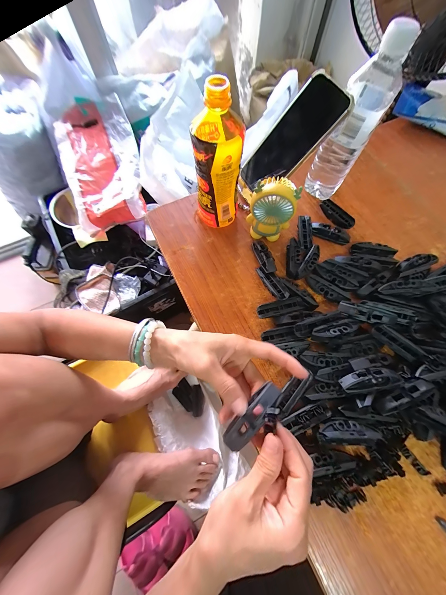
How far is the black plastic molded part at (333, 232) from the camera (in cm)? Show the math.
Edges: (311, 226), (350, 240)
Physical size across the line of sight ≈ 7.4 cm
Size in pixels = √((350 − 311)² + (240 − 226)²) = 41 px
Focal length ≈ 210 px
Distance = focal length × physical size / size in pixels = 210 × 7.4 / 41 = 37.9 cm
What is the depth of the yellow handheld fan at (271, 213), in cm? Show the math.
Edges: (281, 177), (260, 238)
Physical size across the line of sight ≈ 10.4 cm
Size in pixels = √((281 − 260)² + (238 − 177)²) = 65 px
Distance = focal length × physical size / size in pixels = 210 × 10.4 / 65 = 33.6 cm
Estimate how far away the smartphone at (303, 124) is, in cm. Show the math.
Edges: (337, 85), (250, 190)
Physical size across the line of sight ≈ 21.3 cm
Size in pixels = √((337 − 250)² + (190 − 85)²) = 136 px
Distance = focal length × physical size / size in pixels = 210 × 21.3 / 136 = 32.9 cm
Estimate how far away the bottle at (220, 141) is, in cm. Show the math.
Edges: (217, 73), (217, 227)
Physical size across the line of sight ≈ 23.3 cm
Size in pixels = 227 − 73 = 154 px
Distance = focal length × physical size / size in pixels = 210 × 23.3 / 154 = 31.8 cm
